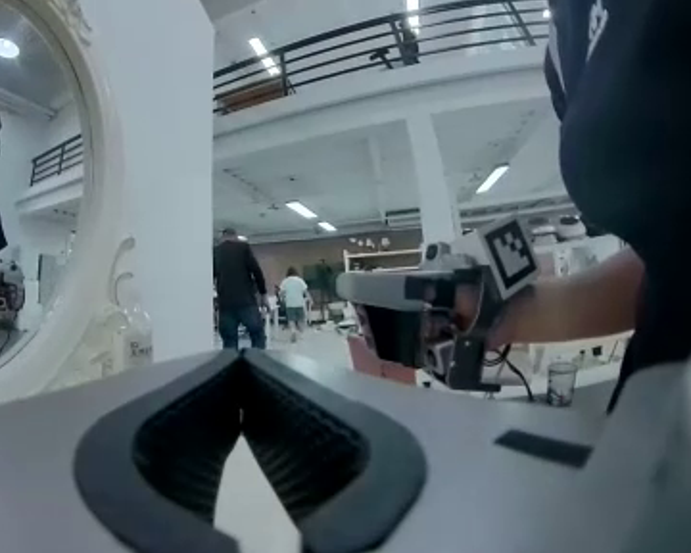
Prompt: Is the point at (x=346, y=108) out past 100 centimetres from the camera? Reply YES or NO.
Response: YES

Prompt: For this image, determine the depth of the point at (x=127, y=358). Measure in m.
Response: Estimated at 0.333 metres.

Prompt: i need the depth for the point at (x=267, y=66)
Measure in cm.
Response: It's 267.3 centimetres away.

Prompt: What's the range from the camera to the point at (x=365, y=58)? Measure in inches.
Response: Roughly 103.1 inches.

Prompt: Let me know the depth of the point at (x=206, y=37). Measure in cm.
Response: About 68.7 centimetres from the camera.

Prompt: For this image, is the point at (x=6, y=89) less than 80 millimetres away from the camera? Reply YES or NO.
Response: NO

